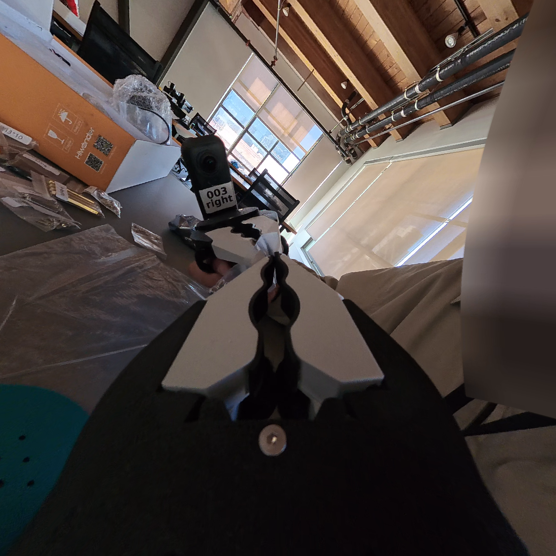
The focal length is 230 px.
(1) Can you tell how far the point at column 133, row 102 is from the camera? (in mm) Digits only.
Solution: 452
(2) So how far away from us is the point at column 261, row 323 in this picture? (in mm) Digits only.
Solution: 359
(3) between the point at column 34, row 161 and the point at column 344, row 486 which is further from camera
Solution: point at column 34, row 161
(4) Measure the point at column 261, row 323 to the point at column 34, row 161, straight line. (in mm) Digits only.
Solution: 327
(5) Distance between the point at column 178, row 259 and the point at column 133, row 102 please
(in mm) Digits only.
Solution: 364
